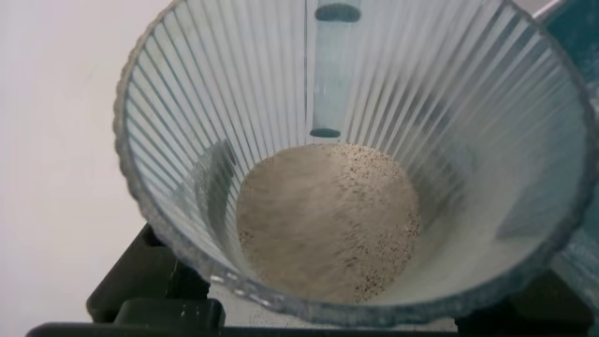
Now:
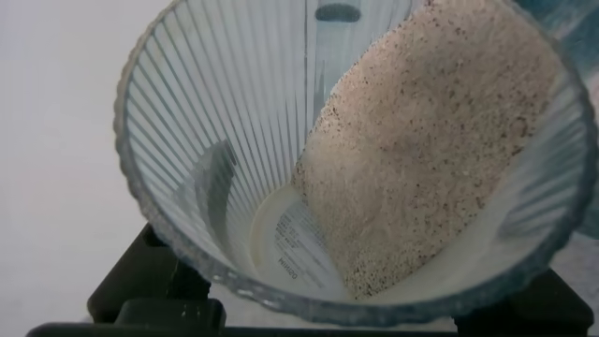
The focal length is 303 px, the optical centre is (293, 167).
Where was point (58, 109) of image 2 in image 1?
[52, 157]
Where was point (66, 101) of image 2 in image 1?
[60, 149]
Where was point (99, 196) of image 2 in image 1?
[97, 233]
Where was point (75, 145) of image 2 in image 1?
[70, 189]
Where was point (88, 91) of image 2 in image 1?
[81, 140]
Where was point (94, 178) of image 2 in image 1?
[91, 218]
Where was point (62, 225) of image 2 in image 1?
[61, 257]
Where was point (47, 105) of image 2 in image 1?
[41, 152]
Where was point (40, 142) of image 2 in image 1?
[35, 186]
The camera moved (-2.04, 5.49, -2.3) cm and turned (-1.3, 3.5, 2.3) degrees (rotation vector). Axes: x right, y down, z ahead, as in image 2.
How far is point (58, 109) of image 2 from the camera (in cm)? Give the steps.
Match in image 1: (52, 157)
Lens distortion: small
Corrected for the turn = (52, 157) rotated by (1.3, -3.5, -2.3) degrees = (20, 160)
Shift in y = 160 − 109 = 51 px
Pixels from centre = 160 − 167 = -7 px
Depth = (focal length × move down − pixels from centre × move ahead) / shift = (303 × 5.49 − (-7) × (-2.3)) / 51 = (1663.47 − 16.1) / 51 = 1647.37 / 51 = 32.3 cm
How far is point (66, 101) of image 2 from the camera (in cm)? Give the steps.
Match in image 1: (60, 149)
Lens distortion: small
Corrected for the turn = (60, 149) rotated by (1.3, -3.5, -2.3) degrees = (28, 151)
Shift in y = 151 − 101 = 50 px
Pixels from centre = 151 − 167 = -16 px
Depth = (focal length × move down − pixels from centre × move ahead) / shift = (303 × 5.49 − (-16) × (-2.3)) / 50 = (1663.47 − 36.8) / 50 = 1626.67 / 50 = 32.5 cm
